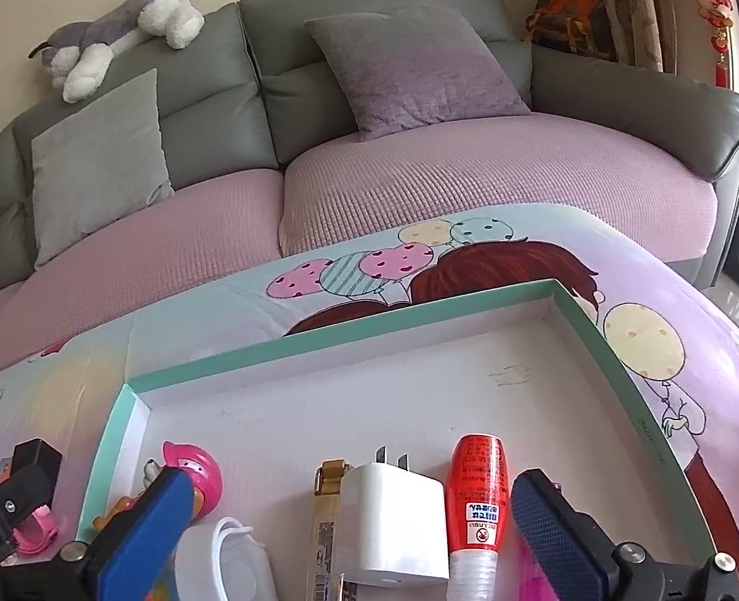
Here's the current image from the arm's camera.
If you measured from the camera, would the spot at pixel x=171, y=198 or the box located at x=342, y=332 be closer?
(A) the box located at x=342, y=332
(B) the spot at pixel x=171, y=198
(A)

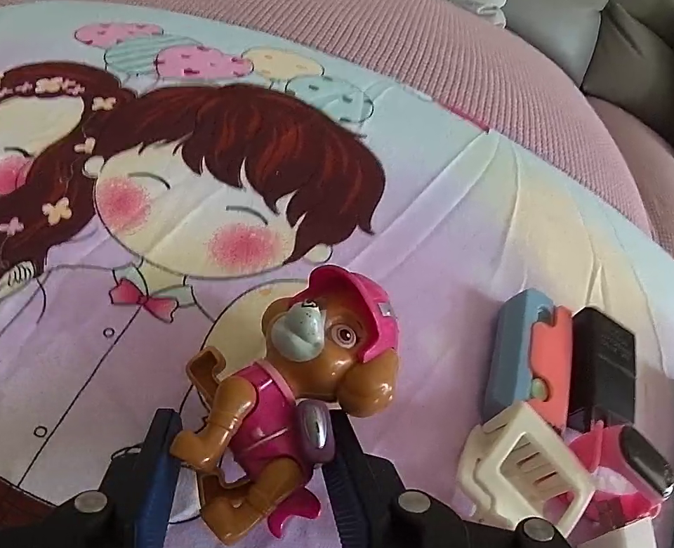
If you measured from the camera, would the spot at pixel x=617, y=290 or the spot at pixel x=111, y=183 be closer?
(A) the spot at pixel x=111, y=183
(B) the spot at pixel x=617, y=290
(A)

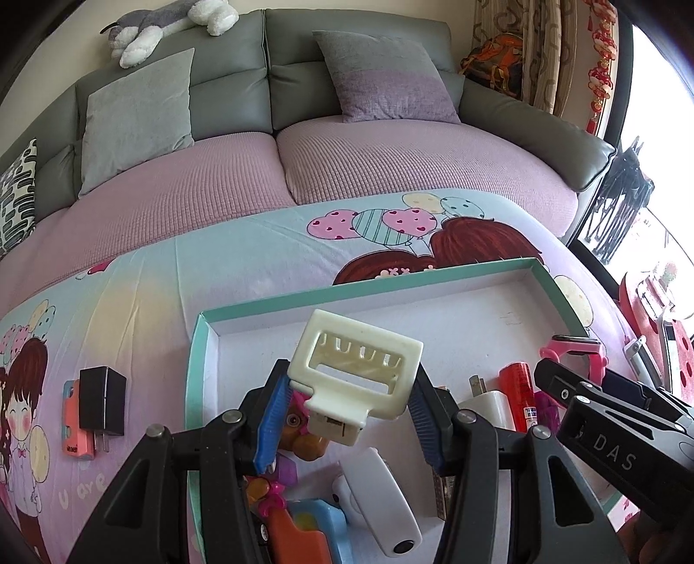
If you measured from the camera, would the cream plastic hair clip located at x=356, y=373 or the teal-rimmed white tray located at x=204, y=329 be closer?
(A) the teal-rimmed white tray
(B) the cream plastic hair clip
(B)

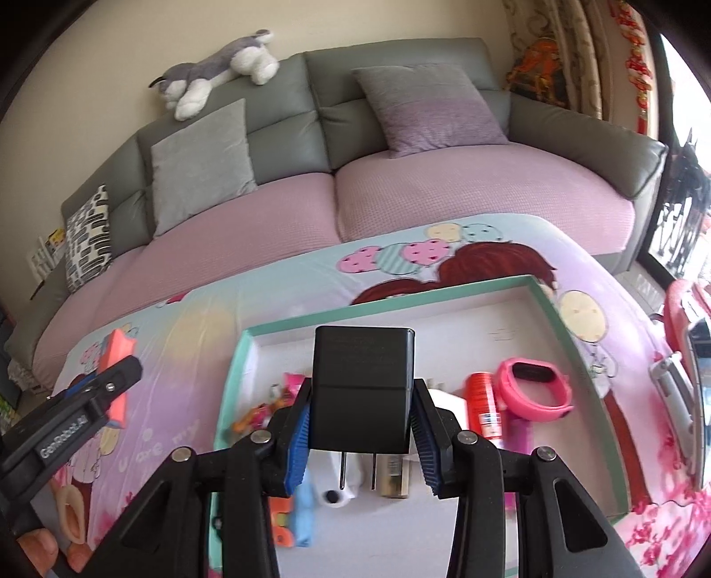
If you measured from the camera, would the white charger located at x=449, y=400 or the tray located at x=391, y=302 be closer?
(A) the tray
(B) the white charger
(B)

